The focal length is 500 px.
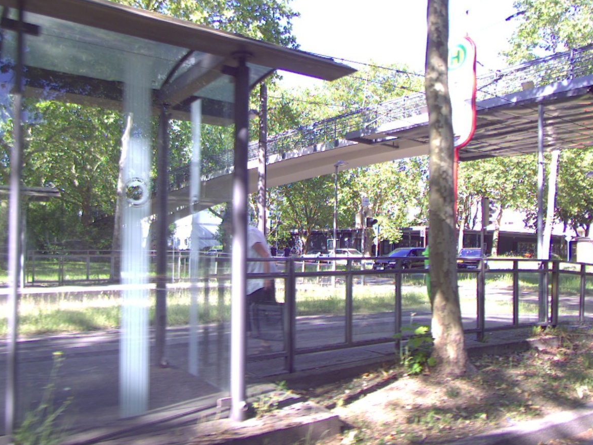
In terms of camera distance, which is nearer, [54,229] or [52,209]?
[54,229]

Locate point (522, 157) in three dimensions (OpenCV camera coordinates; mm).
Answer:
(21960, -6068, 52095)

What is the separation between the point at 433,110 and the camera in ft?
17.2

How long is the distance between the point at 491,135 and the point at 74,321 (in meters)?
15.2

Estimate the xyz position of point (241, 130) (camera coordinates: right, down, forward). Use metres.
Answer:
(-0.37, -0.58, 3.31)

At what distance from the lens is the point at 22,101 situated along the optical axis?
2.61 m

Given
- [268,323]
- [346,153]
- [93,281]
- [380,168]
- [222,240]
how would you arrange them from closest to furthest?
[222,240] → [268,323] → [93,281] → [346,153] → [380,168]

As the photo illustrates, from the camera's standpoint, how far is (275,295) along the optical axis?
4.97 m

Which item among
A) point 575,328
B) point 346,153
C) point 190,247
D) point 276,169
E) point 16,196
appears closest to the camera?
point 16,196

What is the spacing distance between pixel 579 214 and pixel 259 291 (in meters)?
69.8

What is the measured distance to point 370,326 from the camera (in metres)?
6.53

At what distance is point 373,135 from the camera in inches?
766

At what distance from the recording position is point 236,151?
3.26 metres

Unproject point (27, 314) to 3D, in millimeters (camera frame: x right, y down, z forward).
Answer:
(-4573, 1511, 8097)

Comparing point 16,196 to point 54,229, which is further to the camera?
point 54,229

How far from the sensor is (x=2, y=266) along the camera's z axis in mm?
2457

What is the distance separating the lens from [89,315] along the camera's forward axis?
8417 mm

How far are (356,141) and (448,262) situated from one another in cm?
1635

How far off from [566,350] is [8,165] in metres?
6.40

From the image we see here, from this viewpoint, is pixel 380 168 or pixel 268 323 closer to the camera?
pixel 268 323

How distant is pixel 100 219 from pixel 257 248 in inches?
1677

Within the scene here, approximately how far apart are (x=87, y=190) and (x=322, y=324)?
109 ft

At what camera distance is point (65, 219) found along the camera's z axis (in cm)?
3507
